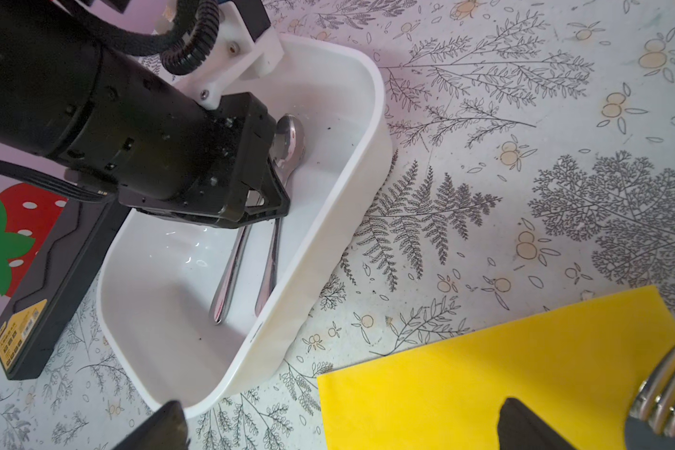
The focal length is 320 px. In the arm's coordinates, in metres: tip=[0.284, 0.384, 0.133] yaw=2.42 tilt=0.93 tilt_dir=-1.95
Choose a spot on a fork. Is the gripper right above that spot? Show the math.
Fork: pixel (659, 435)
Where the gripper would land: (418, 397)
Gap right in the picture ≈ 0.110 m
Gap up in the picture ≈ -0.014 m
Picture right, in the arm's axes = (cos(yaw), sin(yaw)) = (cos(2.42), sin(2.42)) = (-0.751, 0.661)
Picture up, in the arm's axes = (-sin(yaw), cos(yaw)) = (-0.661, -0.751)
Move = gap right * picture right + gap up * picture up = 0.110 * (-0.751, 0.661) + (-0.014) * (-0.661, -0.751) = (-0.073, 0.083) m
Target = tip + move = (0.284, 0.384) + (-0.073, 0.083) = (0.211, 0.467) m
Length of the move = sqrt((-0.073)^2 + 0.083^2) = 0.111 m
Lined up (within 0.02 m)? 0.111 >= 0.02, so no
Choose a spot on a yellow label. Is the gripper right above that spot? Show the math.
Yellow label: pixel (16, 328)
Where the gripper would land: (418, 397)
Gap right in the picture ≈ -0.431 m
Gap up in the picture ≈ 0.059 m
Picture right, in the arm's axes = (cos(yaw), sin(yaw)) = (cos(2.42), sin(2.42)) = (-0.751, 0.661)
Picture up, in the arm's axes = (-sin(yaw), cos(yaw)) = (-0.661, -0.751)
Move = gap right * picture right + gap up * picture up = -0.431 * (-0.751, 0.661) + 0.059 * (-0.661, -0.751) = (0.285, -0.329) m
Target = tip + move = (0.284, 0.384) + (0.285, -0.329) = (0.569, 0.055) m
Length of the move = sqrt(0.285^2 + (-0.329)^2) = 0.435 m
Lined up (within 0.02 m)? 0.435 >= 0.02, so no
